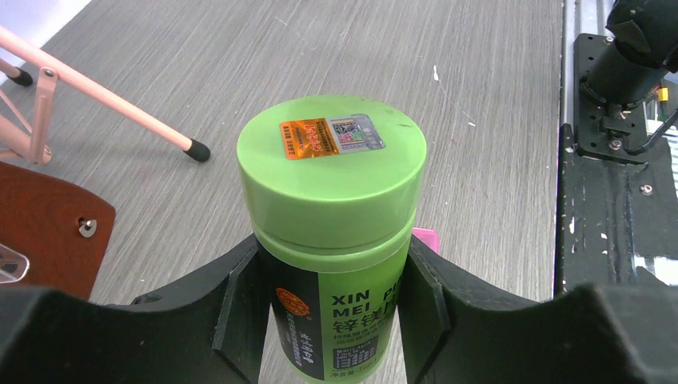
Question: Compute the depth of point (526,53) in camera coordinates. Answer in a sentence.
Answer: From the look of it, point (526,53) is 45.7 cm from the camera.

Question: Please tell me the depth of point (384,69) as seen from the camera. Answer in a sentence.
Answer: In this image, the depth of point (384,69) is roughly 45.1 cm.

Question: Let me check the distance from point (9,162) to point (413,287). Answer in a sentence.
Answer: The vector from point (9,162) to point (413,287) has a length of 45.3 cm.

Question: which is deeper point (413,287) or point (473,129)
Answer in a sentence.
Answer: Comparing point (473,129) and point (413,287), the more distant object is point (473,129).

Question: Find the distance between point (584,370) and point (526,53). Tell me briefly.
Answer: As the crow flies, point (584,370) to point (526,53) is 51.7 cm.

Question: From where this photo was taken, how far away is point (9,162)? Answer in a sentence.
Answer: The distance between the camera and point (9,162) comes out to 36.0 cm.

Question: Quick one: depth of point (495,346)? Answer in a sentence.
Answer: From where the picture was taken, point (495,346) is about 5.4 cm away.

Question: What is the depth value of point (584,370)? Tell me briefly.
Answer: From the lens, point (584,370) is about 3.9 cm away.

